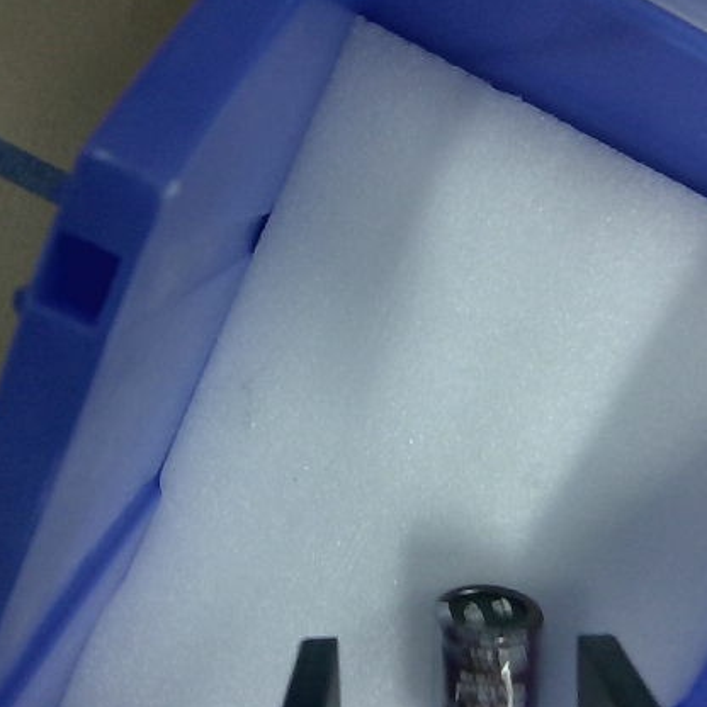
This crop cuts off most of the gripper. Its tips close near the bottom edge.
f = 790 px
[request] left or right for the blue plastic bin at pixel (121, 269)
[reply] left
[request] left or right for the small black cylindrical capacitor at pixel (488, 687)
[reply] right
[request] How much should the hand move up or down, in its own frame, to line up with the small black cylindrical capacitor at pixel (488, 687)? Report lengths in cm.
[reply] down by 2.9 cm
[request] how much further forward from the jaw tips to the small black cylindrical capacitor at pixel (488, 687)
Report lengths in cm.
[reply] 5.5 cm
